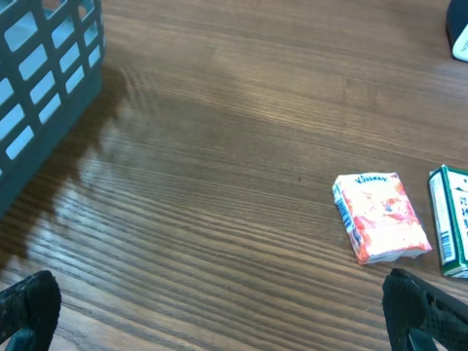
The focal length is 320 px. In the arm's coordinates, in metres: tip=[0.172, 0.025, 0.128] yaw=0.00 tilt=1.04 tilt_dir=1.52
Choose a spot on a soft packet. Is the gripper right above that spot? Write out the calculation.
Soft packet: pixel (379, 216)
Where the gripper would land: (200, 339)
Gap right in the picture ≈ 0.134 m
Gap up in the picture ≈ 0.085 m
Picture right, in the arm's axes = (cos(yaw), sin(yaw)) = (cos(0.00), sin(0.00)) = (1.000, 0.000)
Picture up, in the arm's axes = (-sin(yaw), cos(yaw)) = (0.000, 1.000)
Move = gap right × picture right + gap up × picture up = 0.134 × (1.000, 0.000) + 0.085 × (0.000, 1.000) = (0.134, 0.085) m
Target = tip + move = (0.172, 0.025) + (0.134, 0.085) = (0.306, 0.110) m
Distance to move = √(0.134² + 0.085²) = 0.159 m
Lined up (within 0.02 m)? 0.159 ≥ 0.02, so no
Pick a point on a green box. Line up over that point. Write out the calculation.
Green box: pixel (462, 234)
Where the gripper would land: (200, 339)
Gap right in the picture ≈ 0.202 m
Gap up in the picture ≈ 0.075 m
Picture right, in the arm's axes = (cos(yaw), sin(yaw)) = (cos(0.00), sin(0.00)) = (1.000, 0.000)
Picture up, in the arm's axes = (-sin(yaw), cos(yaw)) = (0.000, 1.000)
Move = gap right × picture right + gap up × picture up = 0.202 × (1.000, 0.000) + 0.075 × (0.000, 1.000) = (0.202, 0.075) m
Target = tip + move = (0.172, 0.025) + (0.202, 0.075) = (0.374, 0.100) m
Distance to move = √(0.202² + 0.075²) = 0.215 m
Lined up before moving (within 0.02 m)? 0.215 ≥ 0.02, so no
